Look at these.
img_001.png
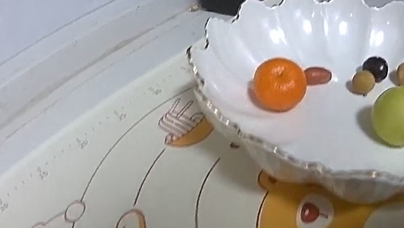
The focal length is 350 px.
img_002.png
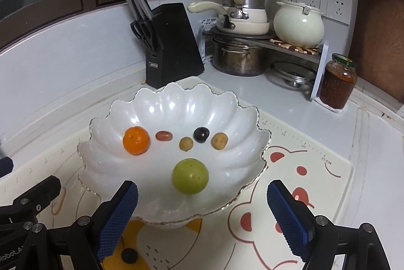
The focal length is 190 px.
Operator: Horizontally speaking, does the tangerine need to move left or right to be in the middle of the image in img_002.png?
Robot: right
